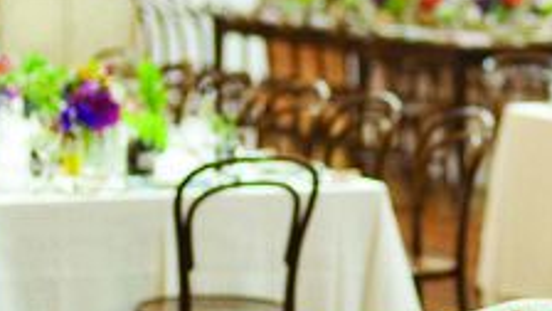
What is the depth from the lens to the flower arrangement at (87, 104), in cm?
693.4
